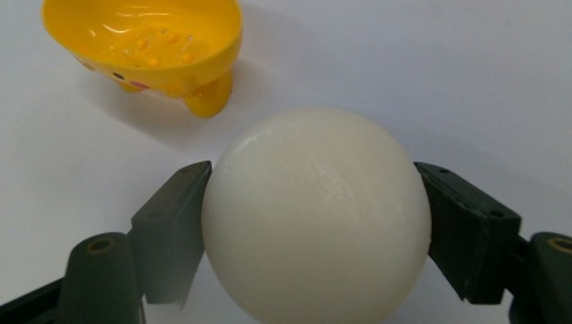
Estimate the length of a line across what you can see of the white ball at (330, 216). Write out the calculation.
Physical size ≈ 5.9 cm
Edge pixels: (203, 216), (429, 216)
Size in the image = 429 - 203 = 226 px
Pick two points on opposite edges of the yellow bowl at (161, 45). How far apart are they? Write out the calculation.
Physical size ≈ 8.3 cm
Edge pixels: (77, 58), (235, 58)
Size in the image = 235 - 77 = 158 px
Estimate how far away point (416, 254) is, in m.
0.071
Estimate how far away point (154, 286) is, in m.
0.067
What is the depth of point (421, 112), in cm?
17.3
